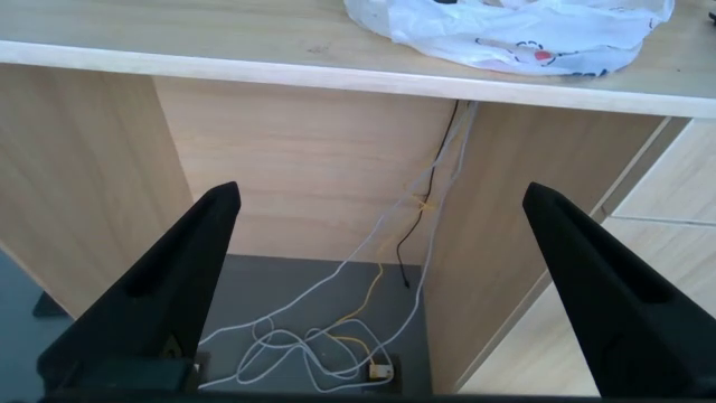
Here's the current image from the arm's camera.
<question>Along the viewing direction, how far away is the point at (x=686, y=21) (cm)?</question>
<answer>~40.5 cm</answer>
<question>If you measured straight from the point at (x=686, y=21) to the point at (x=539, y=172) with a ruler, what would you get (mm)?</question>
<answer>~222 mm</answer>
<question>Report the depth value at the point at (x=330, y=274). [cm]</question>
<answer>~116.4 cm</answer>
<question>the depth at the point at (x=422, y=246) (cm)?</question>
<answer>~112.7 cm</answer>
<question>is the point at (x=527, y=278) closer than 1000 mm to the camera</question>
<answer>yes</answer>
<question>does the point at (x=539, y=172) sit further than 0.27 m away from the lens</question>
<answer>yes</answer>
